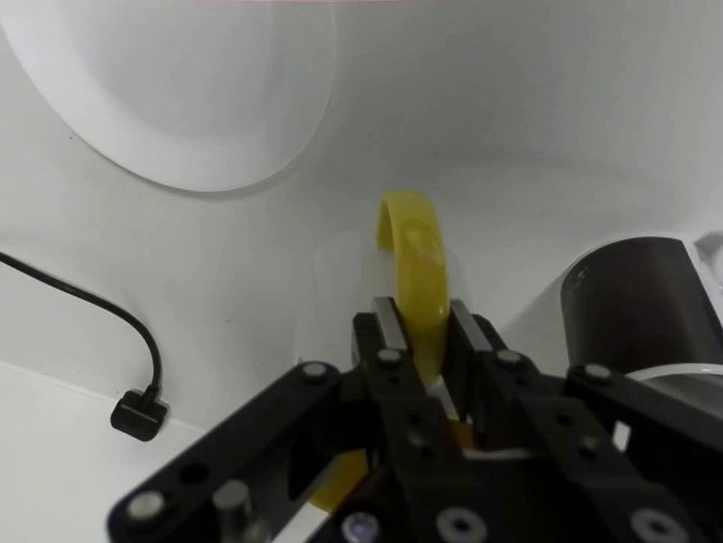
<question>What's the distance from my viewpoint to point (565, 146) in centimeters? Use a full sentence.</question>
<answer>The camera sees point (565, 146) at a depth of 29.3 cm.</answer>
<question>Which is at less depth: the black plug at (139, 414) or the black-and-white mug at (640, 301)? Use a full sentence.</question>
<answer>In this photo, of the black plug at (139, 414) and the black-and-white mug at (640, 301), the one closer to the camera is the black-and-white mug.</answer>
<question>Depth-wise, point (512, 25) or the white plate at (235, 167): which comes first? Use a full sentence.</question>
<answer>Of point (512, 25) and the white plate at (235, 167), the shallower in depth is point (512, 25).</answer>
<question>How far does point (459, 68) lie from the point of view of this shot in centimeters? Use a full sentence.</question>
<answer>Relative to the camera, point (459, 68) sits at a depth of 27.3 cm.</answer>
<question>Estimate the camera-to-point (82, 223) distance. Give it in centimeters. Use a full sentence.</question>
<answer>The distance from the camera to point (82, 223) is 39.2 cm.</answer>
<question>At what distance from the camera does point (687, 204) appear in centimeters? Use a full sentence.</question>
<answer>Point (687, 204) sits 30.6 cm from the camera.</answer>
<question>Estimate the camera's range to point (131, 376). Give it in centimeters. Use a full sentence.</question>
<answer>The camera sees point (131, 376) at a depth of 52.6 cm.</answer>
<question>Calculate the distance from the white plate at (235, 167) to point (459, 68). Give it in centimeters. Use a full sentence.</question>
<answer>The Euclidean distance from the white plate at (235, 167) to point (459, 68) measures 14.4 cm.</answer>
